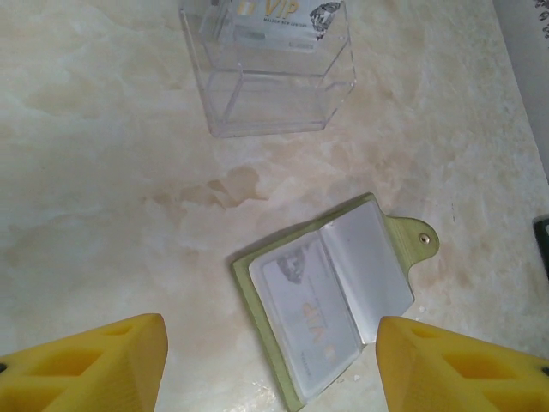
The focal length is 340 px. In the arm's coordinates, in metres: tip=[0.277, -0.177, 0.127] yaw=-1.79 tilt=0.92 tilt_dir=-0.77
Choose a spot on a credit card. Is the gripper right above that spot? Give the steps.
Credit card: at (294, 279)
Where the gripper would land: (154, 319)
Offset right in the picture ≈ 0.088 m
Offset up in the picture ≈ 0.026 m
Picture right, in the arm's axes = (cos(yaw), sin(yaw)) = (cos(-1.79), sin(-1.79)) = (-0.217, -0.976)
Picture up, in the arm's axes = (-sin(yaw), cos(yaw)) = (0.976, -0.217)
Move = offset right × picture right + offset up × picture up = 0.088 × (-0.217, -0.976) + 0.026 × (0.976, -0.217) = (0.006, -0.092) m
New position = tip + move = (0.277, -0.177) + (0.006, -0.092) = (0.283, -0.269) m
Distance to move = √(0.006² + (-0.092)²) = 0.092 m
Lined up (within 0.02 m)? 0.092 ≥ 0.02, so no
